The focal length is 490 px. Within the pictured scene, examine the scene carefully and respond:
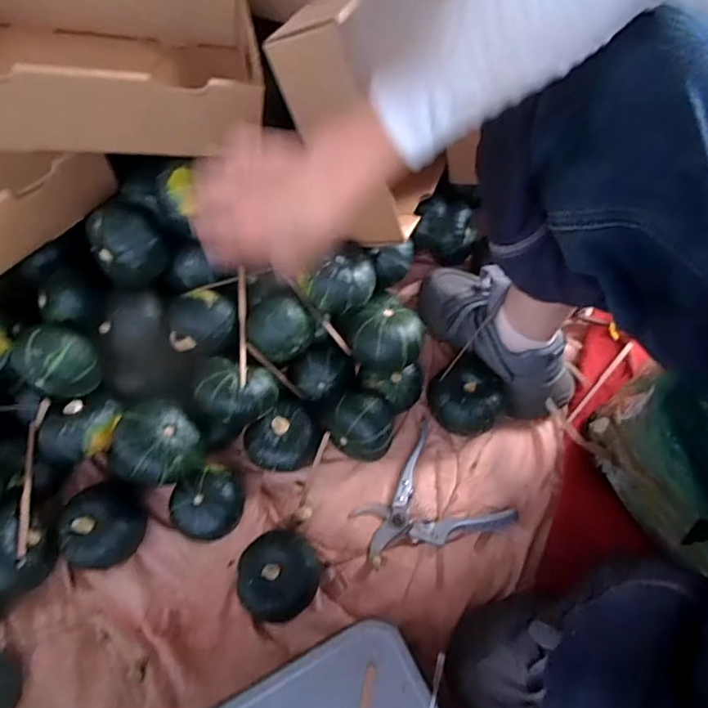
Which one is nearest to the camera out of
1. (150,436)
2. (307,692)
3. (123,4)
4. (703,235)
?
(703,235)

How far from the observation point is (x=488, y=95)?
0.28 m

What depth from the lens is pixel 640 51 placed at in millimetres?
283

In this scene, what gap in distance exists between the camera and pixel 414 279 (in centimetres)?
80.7

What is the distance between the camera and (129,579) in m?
0.58

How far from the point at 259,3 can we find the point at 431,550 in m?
0.81

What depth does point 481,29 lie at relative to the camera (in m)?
0.26

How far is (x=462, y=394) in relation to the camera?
624mm

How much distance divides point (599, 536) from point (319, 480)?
34.0 cm

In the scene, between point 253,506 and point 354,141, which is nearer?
point 354,141

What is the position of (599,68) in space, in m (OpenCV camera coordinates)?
(0.147, -0.171, 0.293)

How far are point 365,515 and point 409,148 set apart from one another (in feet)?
1.47

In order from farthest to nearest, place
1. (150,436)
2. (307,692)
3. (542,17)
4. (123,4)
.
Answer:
(123,4) > (150,436) > (307,692) > (542,17)

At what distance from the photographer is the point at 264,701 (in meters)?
0.44

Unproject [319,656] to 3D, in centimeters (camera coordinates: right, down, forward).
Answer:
(-3.3, 28.4, 45.9)

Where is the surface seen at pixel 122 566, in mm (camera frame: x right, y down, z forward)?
(-277, 254, 583)

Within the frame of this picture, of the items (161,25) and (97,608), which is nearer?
(97,608)

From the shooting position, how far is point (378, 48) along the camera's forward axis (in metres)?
0.45

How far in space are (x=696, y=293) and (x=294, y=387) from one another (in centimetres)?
44.2

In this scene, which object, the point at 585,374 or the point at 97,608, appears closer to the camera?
the point at 97,608

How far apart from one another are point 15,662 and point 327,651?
1.141ft

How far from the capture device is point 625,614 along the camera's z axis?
0.33 meters

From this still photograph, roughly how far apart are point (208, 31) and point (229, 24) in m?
0.03
